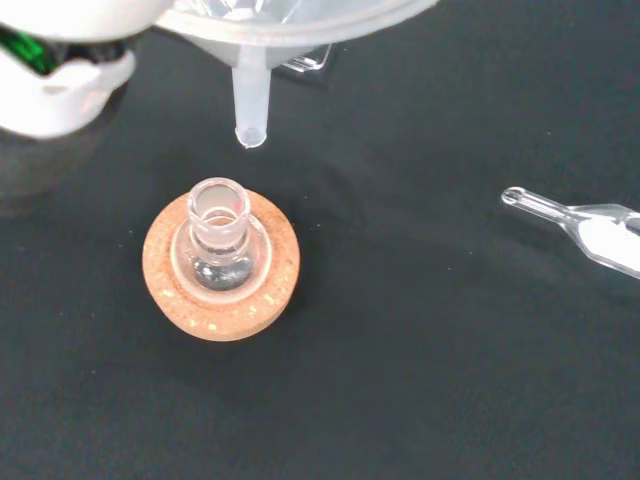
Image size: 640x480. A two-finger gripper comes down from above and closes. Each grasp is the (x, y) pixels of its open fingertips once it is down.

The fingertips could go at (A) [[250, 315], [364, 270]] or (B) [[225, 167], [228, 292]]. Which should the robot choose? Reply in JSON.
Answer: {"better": "B", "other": "slips"}

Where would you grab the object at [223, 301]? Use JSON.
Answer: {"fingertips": [[139, 215], [300, 233]]}

